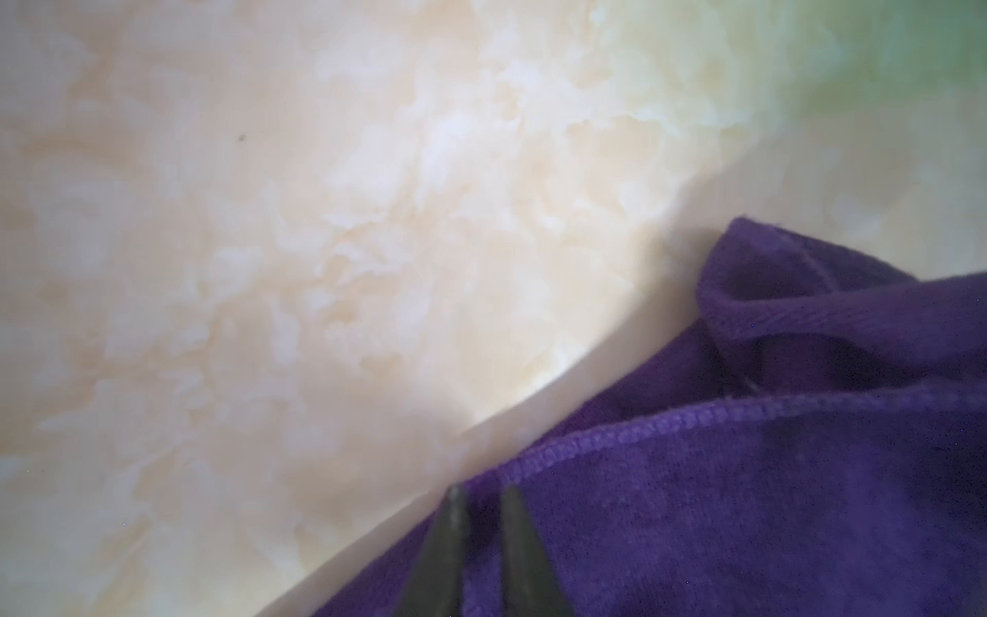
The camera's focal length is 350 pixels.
To face the purple towel at 769,478 head-on, the hand should translate 7.4 centimetres right and 1.2 centimetres up.
